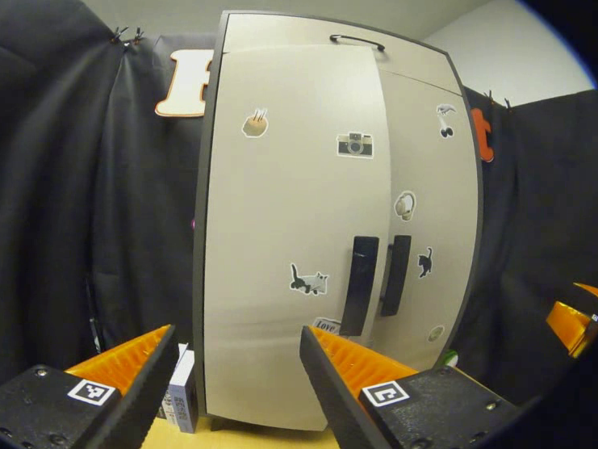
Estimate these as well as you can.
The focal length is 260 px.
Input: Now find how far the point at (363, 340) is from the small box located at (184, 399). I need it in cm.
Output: Just about 38.1 centimeters.
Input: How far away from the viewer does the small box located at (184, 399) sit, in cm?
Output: Close to 37.7 centimeters.
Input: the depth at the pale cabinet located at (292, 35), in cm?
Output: It's roughly 35.5 centimeters from the lens.
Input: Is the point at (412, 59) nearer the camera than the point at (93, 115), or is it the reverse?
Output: The point at (412, 59) is closest.
